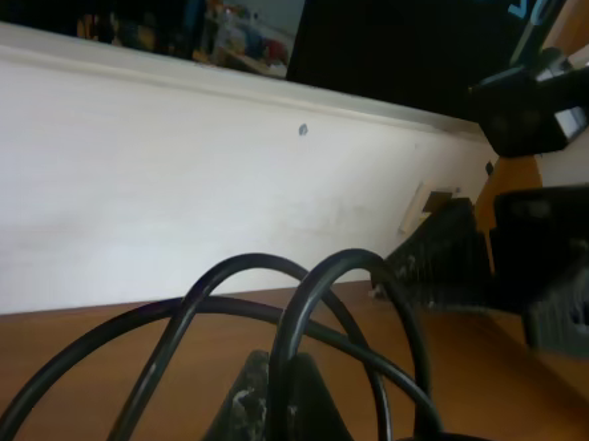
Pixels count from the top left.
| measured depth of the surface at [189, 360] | 64.3 centimetres |
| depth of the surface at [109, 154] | 56.6 centimetres |
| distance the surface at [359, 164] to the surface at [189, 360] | 45.0 centimetres |
